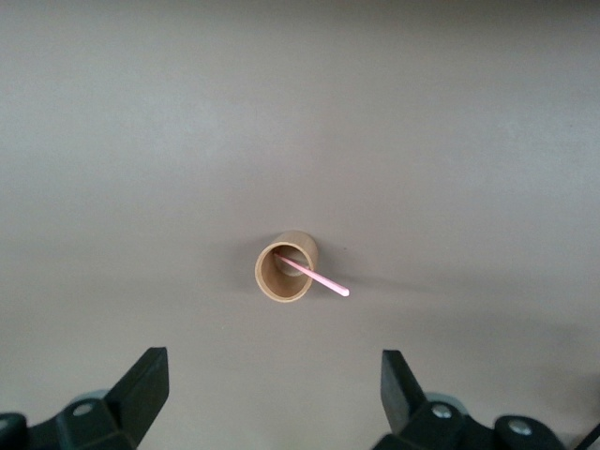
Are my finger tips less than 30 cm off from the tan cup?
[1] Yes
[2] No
2
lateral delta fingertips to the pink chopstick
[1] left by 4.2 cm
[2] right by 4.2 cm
2
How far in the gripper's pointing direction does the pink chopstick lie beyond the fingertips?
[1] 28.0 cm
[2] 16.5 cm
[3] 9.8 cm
1
